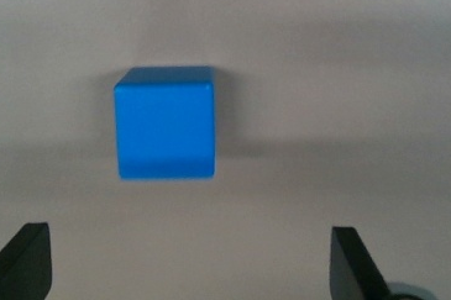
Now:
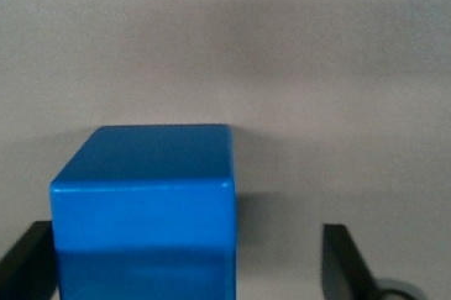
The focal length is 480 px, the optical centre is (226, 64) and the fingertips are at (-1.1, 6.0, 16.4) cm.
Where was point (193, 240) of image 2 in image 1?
[190, 117]
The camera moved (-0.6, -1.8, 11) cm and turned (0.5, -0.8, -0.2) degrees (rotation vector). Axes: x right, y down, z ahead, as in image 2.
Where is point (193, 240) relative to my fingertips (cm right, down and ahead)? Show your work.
Match in image 1: (190, 117)
Lens distortion: small
Corrected for the turn = (190, 117) rotated by (-0.5, 0.8, 0.2) degrees = (197, 121)
Disparity in y = 121 - 240 = -119 px
Pixels from centre = 121 - 64 = 57 px
Depth = (focal length × move down - pixels from centre × move ahead) / disparity = (480 × (-1.8) - 57 × 11) / (-119) = (-864 - 627) / (-119) = -1491 / (-119) = 12.5 cm
Right of the camera = (x - centre x) × depth / focal length = (193 - 226) × 12.5 / 480 = -0.9 cm
Down from the camera = (y - centre y) × depth / focal length = (240 - 64) × 12.5 / 480 = 4.6 cm
Offset = (right, down, depth) - fingertips = (-0.9, 4.6, 12.5) - (-1.1, 6.0, 16.4) = (0.2, -1.4, -3.9) cm
Between the fingers? no
